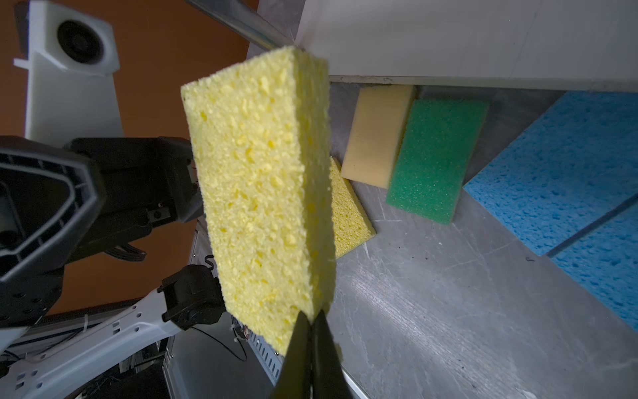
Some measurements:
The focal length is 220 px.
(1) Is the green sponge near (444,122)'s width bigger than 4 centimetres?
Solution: Yes.
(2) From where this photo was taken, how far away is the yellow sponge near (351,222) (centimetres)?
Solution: 29.7
